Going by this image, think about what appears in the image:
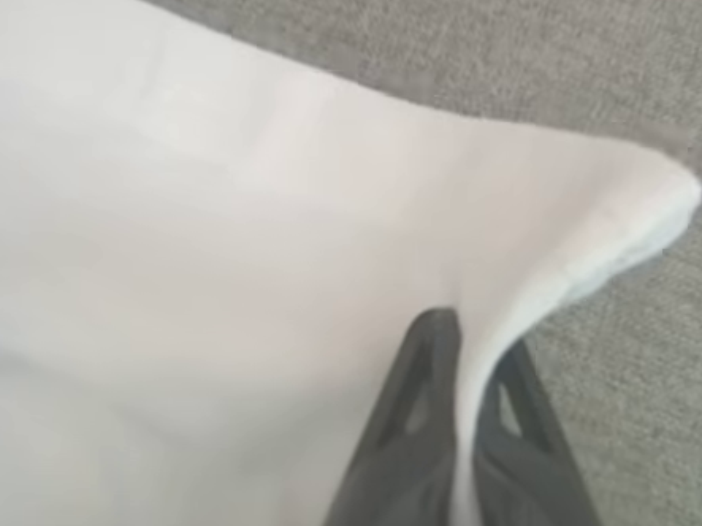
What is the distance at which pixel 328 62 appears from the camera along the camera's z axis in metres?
0.118

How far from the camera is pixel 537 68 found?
0.387ft

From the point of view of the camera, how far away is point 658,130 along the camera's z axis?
0.116m

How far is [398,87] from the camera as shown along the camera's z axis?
0.116 m

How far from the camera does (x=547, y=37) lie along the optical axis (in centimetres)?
11.9

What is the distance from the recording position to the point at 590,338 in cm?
11.1

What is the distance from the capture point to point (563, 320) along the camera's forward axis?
11.0cm
